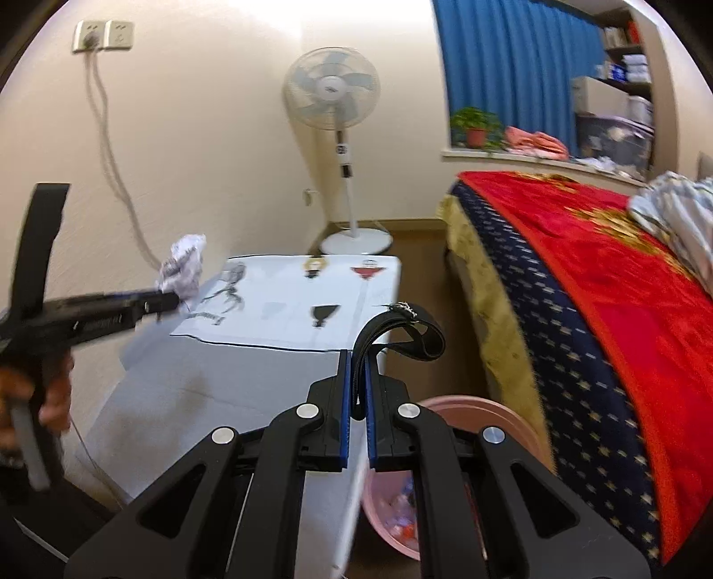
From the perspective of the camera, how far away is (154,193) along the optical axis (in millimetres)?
447

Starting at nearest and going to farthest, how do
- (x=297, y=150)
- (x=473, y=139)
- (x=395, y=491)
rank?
(x=395, y=491)
(x=297, y=150)
(x=473, y=139)

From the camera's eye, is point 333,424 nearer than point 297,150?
Yes

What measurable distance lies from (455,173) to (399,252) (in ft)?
1.975

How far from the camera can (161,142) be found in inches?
17.12

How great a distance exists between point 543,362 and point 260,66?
1280 millimetres

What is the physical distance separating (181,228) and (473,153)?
150.2 cm

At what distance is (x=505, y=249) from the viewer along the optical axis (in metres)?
0.475

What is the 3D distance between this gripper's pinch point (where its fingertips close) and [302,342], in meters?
0.343

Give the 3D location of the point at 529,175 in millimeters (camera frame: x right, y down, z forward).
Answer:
(711, -481, 889)

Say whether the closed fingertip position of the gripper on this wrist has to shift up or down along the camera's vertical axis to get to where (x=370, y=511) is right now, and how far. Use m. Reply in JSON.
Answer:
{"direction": "down", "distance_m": 0.216}

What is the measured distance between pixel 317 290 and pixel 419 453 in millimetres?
537

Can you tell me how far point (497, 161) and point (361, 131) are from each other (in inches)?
32.00

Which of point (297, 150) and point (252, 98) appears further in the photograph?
point (297, 150)

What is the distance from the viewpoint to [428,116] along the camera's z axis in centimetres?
126.5

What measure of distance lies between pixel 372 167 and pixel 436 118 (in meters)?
0.483

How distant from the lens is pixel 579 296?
27.2 cm

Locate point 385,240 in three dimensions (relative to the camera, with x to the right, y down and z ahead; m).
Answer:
(0.160, -0.286, 1.491)

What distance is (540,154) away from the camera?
1.223 m

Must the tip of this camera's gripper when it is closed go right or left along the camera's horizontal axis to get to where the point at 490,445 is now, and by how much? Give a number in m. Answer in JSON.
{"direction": "right", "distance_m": 0.036}

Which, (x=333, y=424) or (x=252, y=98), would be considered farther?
(x=252, y=98)

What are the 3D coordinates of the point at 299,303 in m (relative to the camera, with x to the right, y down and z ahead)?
(-0.118, 0.023, 0.555)

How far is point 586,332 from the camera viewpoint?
0.765 feet

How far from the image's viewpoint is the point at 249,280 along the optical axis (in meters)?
0.661

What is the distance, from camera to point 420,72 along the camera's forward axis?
111.8 cm

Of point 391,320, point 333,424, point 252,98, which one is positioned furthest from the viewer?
point 252,98

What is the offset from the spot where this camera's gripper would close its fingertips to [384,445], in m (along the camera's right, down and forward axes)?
(0.007, 0.007, -0.061)
